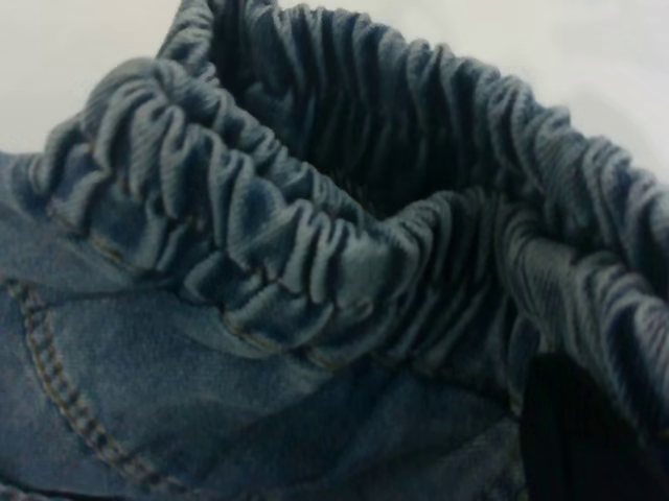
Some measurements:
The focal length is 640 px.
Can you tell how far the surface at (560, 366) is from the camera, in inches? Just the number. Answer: 4.7
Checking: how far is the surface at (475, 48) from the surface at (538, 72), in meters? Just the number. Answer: 0.041
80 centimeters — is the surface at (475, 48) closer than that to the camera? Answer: Yes.
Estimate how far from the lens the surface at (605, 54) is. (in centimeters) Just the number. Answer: 40.3
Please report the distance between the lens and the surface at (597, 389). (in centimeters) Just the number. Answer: 11.1
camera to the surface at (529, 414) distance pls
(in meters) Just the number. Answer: 0.121
